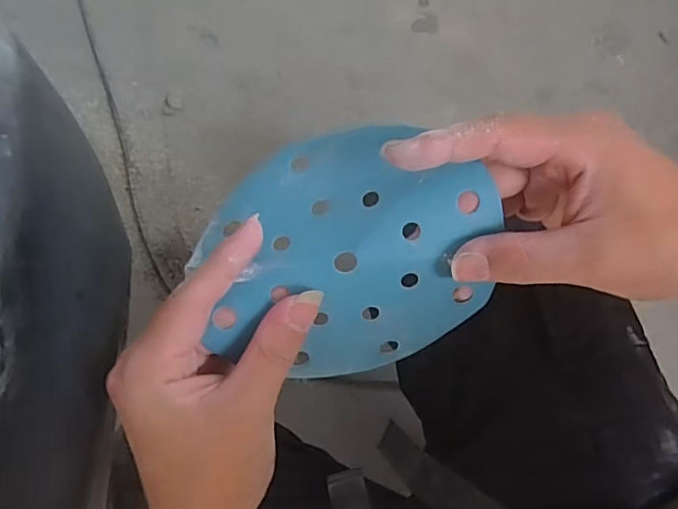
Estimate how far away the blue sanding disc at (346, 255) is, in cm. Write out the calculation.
Endpoints: (206, 227), (504, 227)
Physical size: about 14.5 cm
Size in the image = 504 - 206 = 298 px
Focal length: about 550 px
Depth = focal length * physical size / size in the image = 550 * 14.5 / 298 = 26.8 cm
